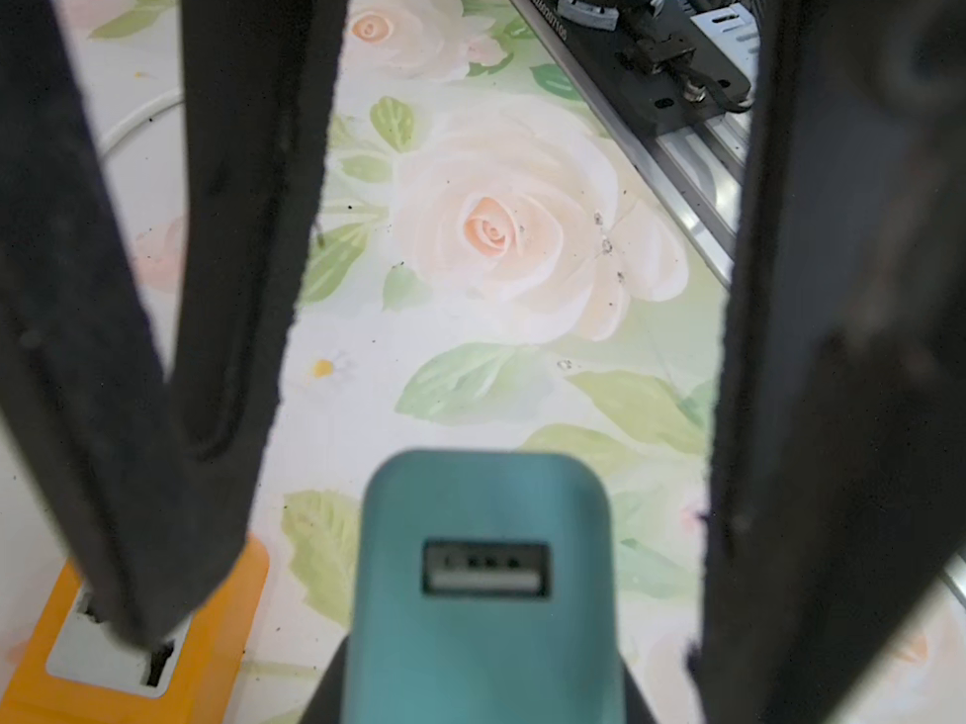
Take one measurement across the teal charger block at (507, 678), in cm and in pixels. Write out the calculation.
True span: about 2.7 cm
Edge pixels: (344, 678), (622, 678)
Apparent span = 622 - 344 = 278 px
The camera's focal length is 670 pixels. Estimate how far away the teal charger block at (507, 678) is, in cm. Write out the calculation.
Depth = focal length * true span / apparent span = 670 * 2.7 / 278 = 6.5 cm
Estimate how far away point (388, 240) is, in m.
0.30
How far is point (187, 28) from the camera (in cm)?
7.7
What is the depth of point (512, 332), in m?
0.28
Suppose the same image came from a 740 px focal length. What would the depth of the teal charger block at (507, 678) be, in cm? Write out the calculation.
Depth = focal length * true span / apparent span = 740 * 2.7 / 278 = 7.2 cm
